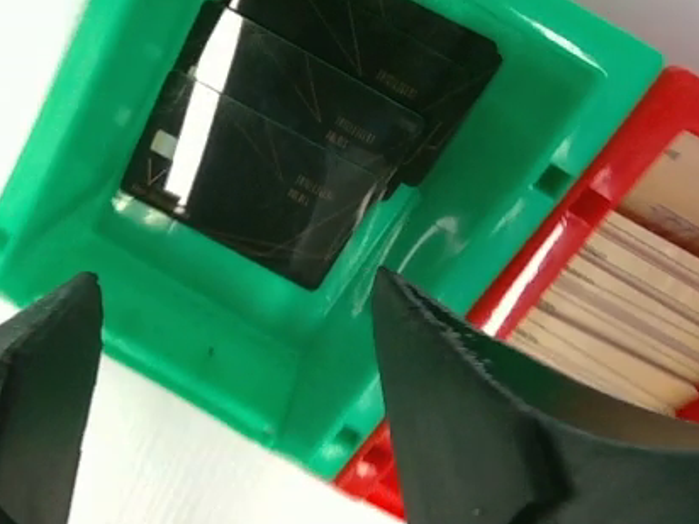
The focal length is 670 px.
Is the separation between the green bin at (221,343) and the tool tip below 0.2 m? True or false?
true
